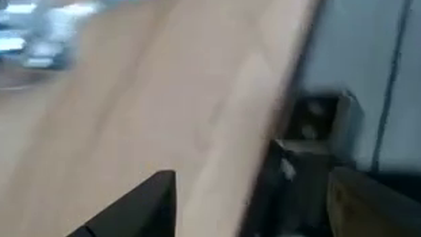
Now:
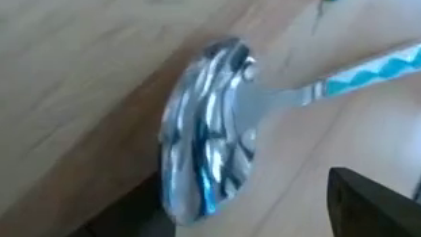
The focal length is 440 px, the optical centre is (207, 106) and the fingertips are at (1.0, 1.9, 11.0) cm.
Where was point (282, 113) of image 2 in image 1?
[88, 23]
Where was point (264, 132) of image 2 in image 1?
[79, 41]
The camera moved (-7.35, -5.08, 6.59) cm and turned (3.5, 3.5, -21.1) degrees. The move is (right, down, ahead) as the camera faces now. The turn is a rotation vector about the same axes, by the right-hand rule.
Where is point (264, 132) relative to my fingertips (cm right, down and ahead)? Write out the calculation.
In image 1: (79, 41)
Lens distortion: small
Corrected for the turn = (79, 41) rotated by (-3.5, -3.5, 21.1) degrees = (79, 20)
Parallax in x = 79 - 264 = -185 px
Pixels from centre = 79 - 207 = -128 px
Depth = (focal length * move right - pixels from centre * move ahead) / parallax = (440 * (-7.35) - (-128) * 6.59) / (-185) = (-3234 - (-843.52)) / (-185) = -2390.48 / (-185) = 12.9 cm
Right of the camera = (x - centre x) * depth / focal length = (264 - 207) * 12.9 / 440 = 1.7 cm
Down from the camera = (y - centre y) * depth / focal length = (132 - 106) * 12.9 / 440 = 0.8 cm
From the fingertips = (right, down, depth) - fingertips = (1.7, 0.8, 12.9) - (1.0, 1.9, 11.0) = (0.7, -1.1, 1.9) cm
Would closing now pinch that exact spot? no
